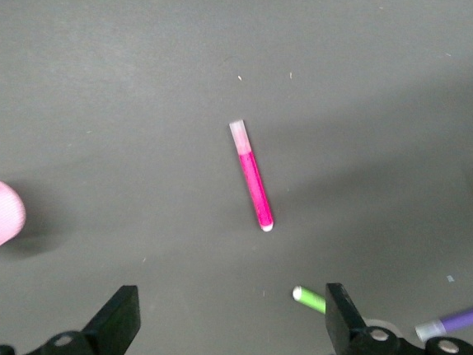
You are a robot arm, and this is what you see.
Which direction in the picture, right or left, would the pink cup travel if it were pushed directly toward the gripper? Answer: right
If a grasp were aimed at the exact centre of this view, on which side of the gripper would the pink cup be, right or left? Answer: left
